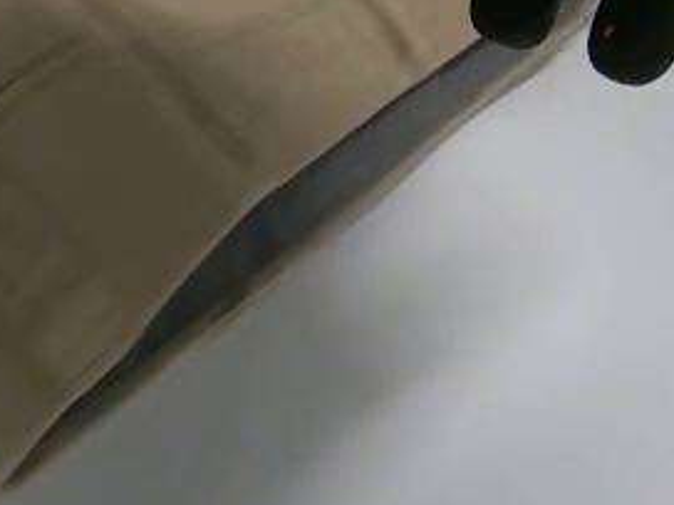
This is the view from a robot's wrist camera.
The point at (449, 476) appears at a camera distance of 9.1 inches.
Of the two, the point at (447, 268) and the point at (320, 461), the farther is the point at (447, 268).
The range from the camera to the point at (449, 335) is 10.0 inches.
Ranking the point at (288, 372) and the point at (576, 58) by depth, the farther comes out as the point at (576, 58).
Looking through the camera, the point at (219, 454) is about 7.9 inches away.
From the point at (219, 454) to the point at (320, 461) it is 1.0 inches.
The point at (576, 58) lies at a distance from the point at (449, 335) of about 6.6 inches.
